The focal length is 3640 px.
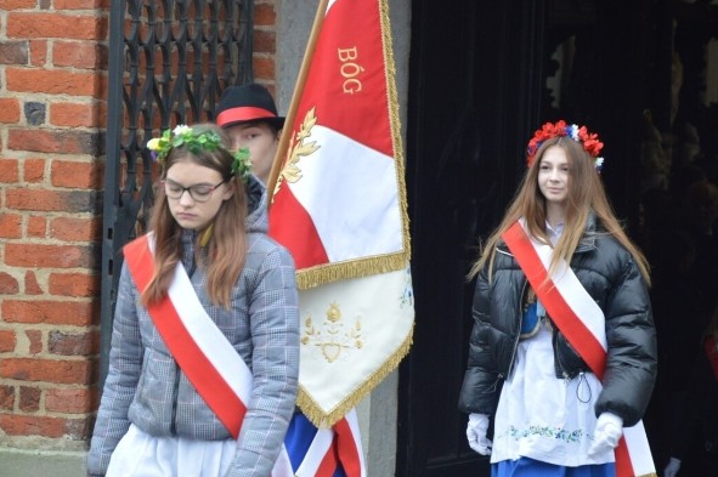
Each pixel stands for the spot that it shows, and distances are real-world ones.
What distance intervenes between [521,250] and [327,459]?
3.41 feet

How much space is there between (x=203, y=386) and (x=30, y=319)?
376 cm

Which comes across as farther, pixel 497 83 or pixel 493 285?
pixel 497 83

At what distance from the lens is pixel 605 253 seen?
36.7 feet

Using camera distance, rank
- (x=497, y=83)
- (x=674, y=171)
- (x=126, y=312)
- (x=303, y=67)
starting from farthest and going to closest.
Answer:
(x=674, y=171), (x=497, y=83), (x=303, y=67), (x=126, y=312)

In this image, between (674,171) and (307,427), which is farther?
(674,171)

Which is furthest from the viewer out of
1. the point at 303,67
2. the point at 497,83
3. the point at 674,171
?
the point at 674,171

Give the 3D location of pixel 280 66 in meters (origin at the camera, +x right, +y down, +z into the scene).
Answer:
(-0.29, -0.64, 13.47)

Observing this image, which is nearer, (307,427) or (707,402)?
(307,427)

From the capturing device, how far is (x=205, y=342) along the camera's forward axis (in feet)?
28.5

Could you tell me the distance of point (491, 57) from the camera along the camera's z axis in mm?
15393

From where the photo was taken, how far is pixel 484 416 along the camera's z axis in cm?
1150

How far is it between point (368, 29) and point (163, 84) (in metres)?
1.73

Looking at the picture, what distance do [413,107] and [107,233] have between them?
266 cm

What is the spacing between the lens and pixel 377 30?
11.1 metres

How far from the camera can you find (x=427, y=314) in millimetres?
15034

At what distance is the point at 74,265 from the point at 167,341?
3.56 metres

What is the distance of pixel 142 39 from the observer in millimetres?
12395

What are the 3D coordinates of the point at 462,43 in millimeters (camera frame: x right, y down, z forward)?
(427, -808, 15036)

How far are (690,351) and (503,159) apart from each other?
136 inches

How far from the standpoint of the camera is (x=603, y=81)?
20.1m

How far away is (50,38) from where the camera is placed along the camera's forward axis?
483 inches

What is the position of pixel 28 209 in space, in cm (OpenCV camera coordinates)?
(-112, -10, 1236)
